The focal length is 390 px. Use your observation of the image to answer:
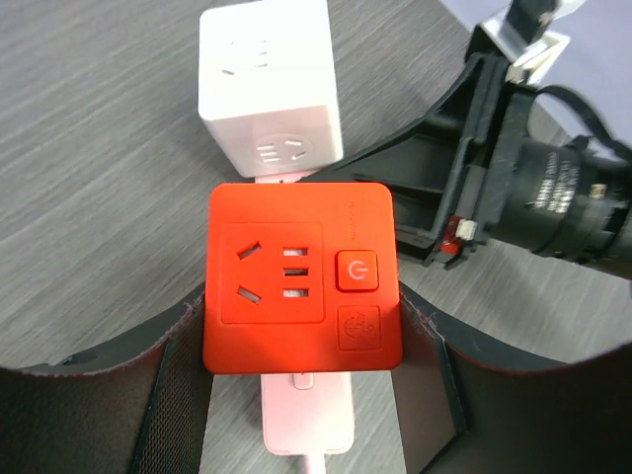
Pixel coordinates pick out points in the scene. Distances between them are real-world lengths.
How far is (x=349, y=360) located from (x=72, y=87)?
8.94 inches

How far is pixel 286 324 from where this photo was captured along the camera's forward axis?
0.115 meters

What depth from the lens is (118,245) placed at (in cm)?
20.9

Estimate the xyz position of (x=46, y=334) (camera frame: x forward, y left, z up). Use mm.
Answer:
(187, 132, -46)

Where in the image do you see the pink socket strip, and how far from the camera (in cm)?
[305, 426], 18.7 cm

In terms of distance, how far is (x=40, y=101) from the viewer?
21.8 cm

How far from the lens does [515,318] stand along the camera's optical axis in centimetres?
28.0

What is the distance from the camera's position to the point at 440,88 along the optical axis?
0.322 metres

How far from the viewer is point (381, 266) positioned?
0.122 meters

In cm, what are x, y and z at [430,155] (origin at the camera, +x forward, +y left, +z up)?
(20.0, -5.8, 4.3)

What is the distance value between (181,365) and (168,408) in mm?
10

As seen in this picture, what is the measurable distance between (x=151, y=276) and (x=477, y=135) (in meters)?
0.182

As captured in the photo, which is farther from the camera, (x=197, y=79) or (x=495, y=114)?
(x=197, y=79)

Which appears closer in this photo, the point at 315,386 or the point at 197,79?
the point at 315,386

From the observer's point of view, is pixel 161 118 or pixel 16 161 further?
pixel 161 118

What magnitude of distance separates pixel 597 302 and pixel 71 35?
42.4 cm

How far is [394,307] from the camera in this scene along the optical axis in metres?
0.119

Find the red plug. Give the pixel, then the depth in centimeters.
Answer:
(302,276), 11.9 centimeters

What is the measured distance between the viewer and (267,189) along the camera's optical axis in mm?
127
